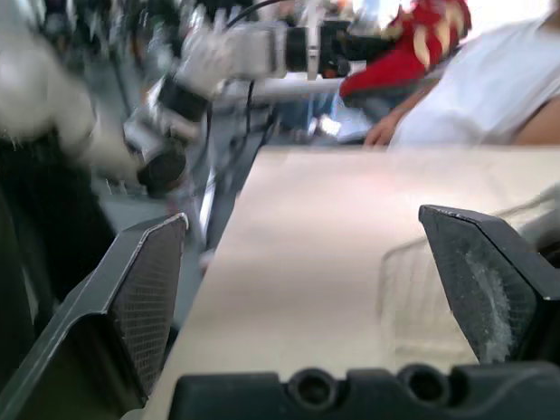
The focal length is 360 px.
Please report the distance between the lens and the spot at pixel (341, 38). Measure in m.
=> Roughly 0.347 metres
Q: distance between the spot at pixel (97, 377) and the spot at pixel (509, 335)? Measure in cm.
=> Roughly 7.7 centimetres
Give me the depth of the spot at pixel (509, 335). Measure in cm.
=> Roughly 6.5 centimetres
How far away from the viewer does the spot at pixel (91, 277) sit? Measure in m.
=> Roughly 0.065 metres
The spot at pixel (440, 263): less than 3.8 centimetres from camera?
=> No
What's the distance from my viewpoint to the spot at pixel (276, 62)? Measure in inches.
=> Roughly 14.7 inches
